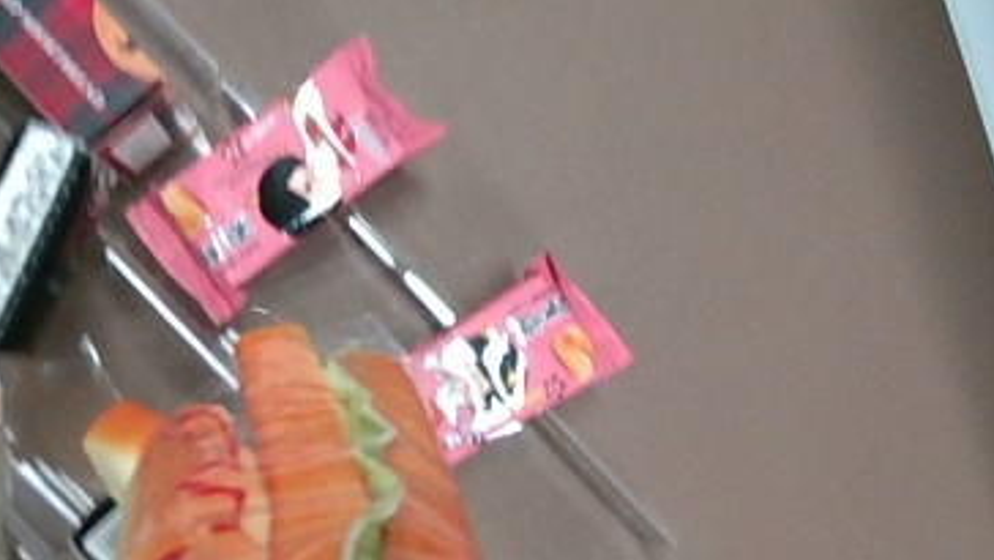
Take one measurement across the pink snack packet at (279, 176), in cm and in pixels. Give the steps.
True size ≈ 11.3 cm
Opposite edges: (168, 272), (384, 87)
Size in the image = √((384 - 168)² + (272 - 87)²) = 284 px
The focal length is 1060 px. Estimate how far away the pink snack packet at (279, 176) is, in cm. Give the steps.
Distance from the camera = focal length × true size / size in the image = 1060 × 11.3 / 284 = 42.2 cm
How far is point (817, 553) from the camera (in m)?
0.50
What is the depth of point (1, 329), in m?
0.33
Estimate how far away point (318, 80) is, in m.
0.41
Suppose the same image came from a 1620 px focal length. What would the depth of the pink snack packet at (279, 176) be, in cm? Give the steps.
Distance from the camera = focal length × true size / size in the image = 1620 × 11.3 / 284 = 64.5 cm
